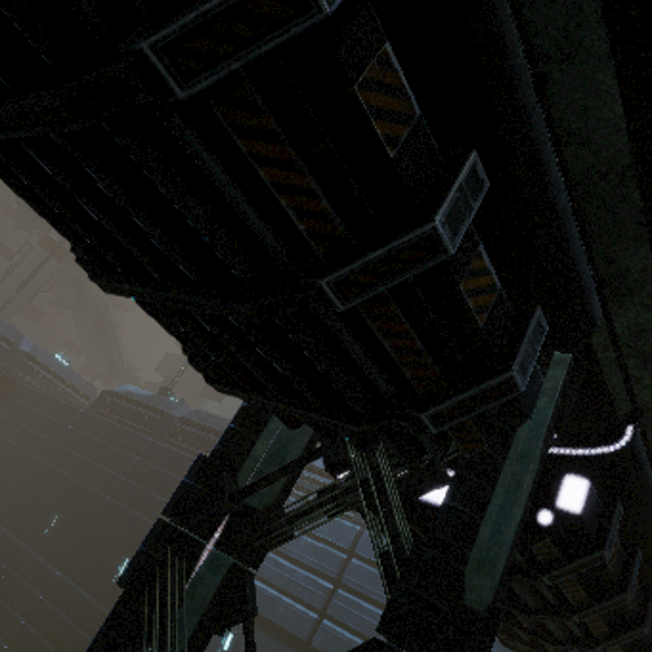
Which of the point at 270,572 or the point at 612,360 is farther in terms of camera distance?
the point at 270,572

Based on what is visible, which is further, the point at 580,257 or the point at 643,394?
the point at 643,394

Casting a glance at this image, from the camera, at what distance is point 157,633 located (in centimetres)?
540

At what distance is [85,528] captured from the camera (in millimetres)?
27298

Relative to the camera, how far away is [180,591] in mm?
5747

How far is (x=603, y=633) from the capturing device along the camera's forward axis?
7641mm

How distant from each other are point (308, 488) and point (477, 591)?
18295 millimetres

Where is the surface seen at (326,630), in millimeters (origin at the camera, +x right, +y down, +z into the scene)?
(111, 8943, 19100)

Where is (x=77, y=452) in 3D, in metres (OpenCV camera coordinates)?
(-11.63, 5.83, 30.79)

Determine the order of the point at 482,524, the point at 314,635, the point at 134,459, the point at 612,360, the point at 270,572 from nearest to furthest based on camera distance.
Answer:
the point at 482,524 < the point at 612,360 < the point at 314,635 < the point at 270,572 < the point at 134,459

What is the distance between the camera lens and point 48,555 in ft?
89.9

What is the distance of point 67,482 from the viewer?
96.4 ft

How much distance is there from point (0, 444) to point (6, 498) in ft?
12.5

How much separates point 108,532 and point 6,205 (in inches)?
1688

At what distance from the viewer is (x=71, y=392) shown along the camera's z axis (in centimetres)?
3868

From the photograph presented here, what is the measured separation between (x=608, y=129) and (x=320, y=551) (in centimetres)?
1923

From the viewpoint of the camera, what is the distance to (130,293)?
4.16m

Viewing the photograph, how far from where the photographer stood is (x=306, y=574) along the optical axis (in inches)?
808

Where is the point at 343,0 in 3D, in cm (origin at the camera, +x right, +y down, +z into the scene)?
(8, -133, 239)

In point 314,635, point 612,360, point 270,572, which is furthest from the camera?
point 270,572

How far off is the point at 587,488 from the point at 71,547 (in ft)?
85.1

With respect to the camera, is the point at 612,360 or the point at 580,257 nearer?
the point at 580,257

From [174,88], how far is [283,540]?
548 centimetres
